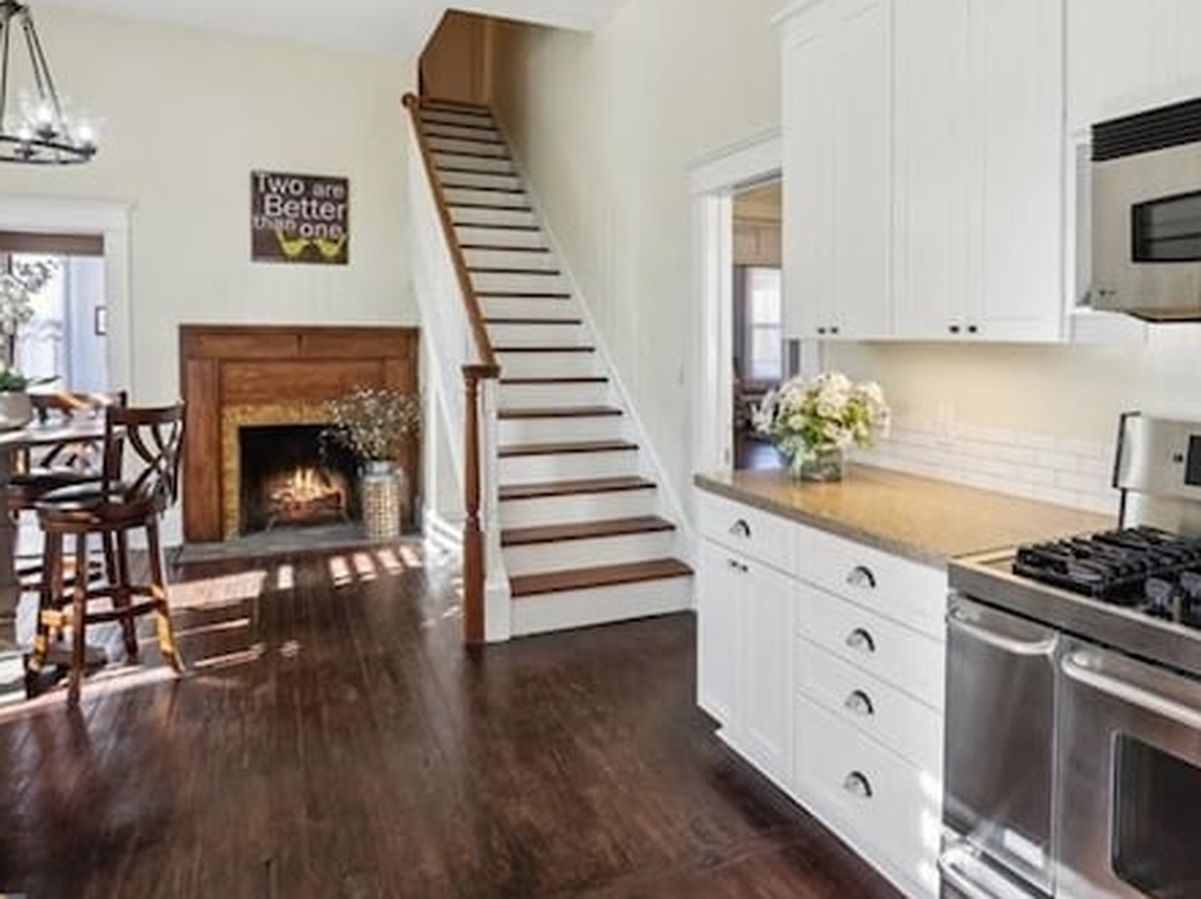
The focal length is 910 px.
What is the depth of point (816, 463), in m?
2.982
